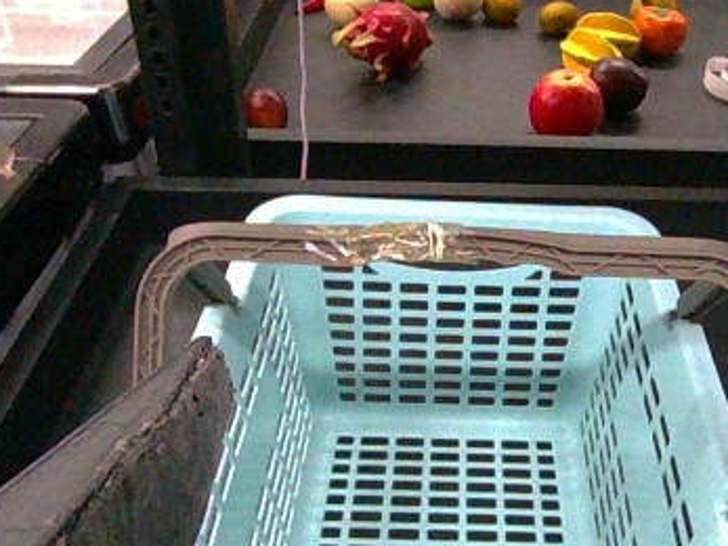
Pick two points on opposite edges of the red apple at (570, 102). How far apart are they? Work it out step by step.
Physical span ≈ 9.6 cm
Endpoints: (529, 102), (603, 102)
Span in the image = 603 − 529 = 74 px
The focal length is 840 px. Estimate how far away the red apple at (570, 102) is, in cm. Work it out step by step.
Distance = focal length × physical span ÷ span in the image = 840 × 9.6 ÷ 74 = 109.0 cm
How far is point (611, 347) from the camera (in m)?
0.647
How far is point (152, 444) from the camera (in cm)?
8.2
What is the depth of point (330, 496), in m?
0.638
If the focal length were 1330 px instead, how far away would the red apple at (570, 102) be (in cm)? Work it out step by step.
Distance = focal length × physical span ÷ span in the image = 1330 × 9.6 ÷ 74 = 172.5 cm
